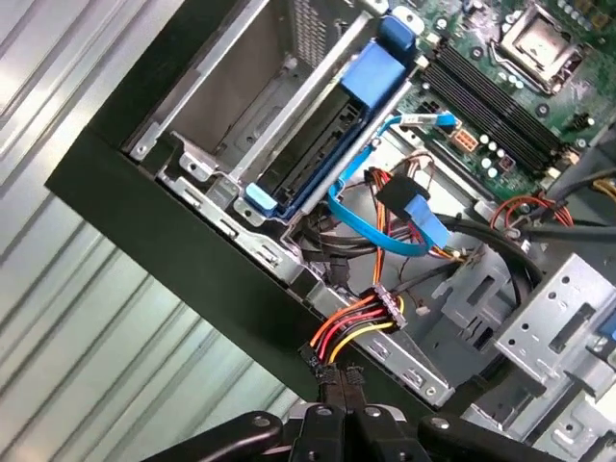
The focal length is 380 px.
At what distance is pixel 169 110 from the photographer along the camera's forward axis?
0.588 feet

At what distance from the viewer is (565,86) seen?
321mm

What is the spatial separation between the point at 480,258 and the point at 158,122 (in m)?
0.239

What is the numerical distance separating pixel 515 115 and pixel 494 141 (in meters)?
0.031

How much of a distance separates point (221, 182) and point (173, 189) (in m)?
0.026

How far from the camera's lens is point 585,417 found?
188 mm

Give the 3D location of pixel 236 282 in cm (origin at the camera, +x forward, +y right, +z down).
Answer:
(17.7, -3.3, 2.2)

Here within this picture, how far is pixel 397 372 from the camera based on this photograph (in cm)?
18.2

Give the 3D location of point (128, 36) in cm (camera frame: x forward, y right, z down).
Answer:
(34.0, -16.2, -18.0)

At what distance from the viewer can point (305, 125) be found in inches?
7.55

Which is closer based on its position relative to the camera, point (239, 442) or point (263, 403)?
point (239, 442)

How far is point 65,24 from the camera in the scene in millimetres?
340

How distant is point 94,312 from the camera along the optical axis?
344 mm

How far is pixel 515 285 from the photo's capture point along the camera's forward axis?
0.234m

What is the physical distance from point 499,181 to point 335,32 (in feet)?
0.624

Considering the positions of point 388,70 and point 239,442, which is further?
point 388,70

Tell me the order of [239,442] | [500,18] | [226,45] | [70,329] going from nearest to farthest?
[239,442] < [226,45] < [500,18] < [70,329]

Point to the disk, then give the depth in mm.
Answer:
[311,164], 194 mm
